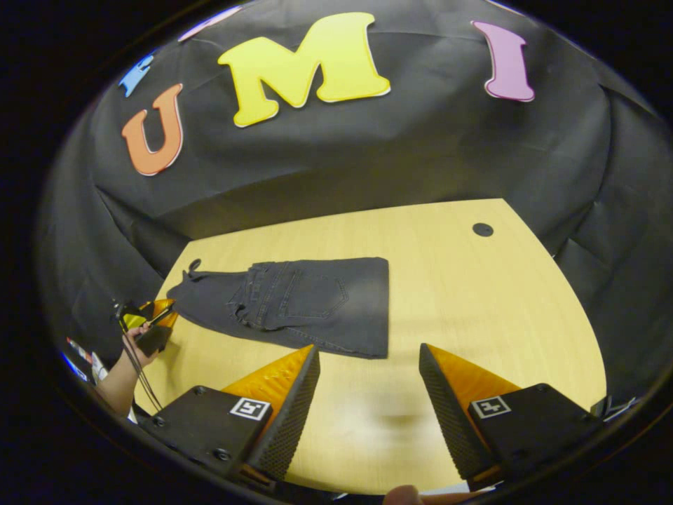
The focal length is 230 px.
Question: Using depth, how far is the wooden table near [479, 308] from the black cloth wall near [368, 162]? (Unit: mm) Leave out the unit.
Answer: 446

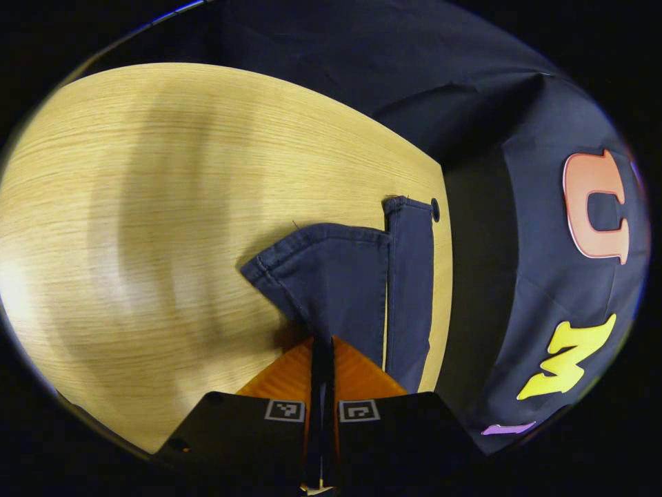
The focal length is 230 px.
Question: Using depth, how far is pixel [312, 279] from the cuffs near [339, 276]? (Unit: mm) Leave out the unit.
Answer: 32

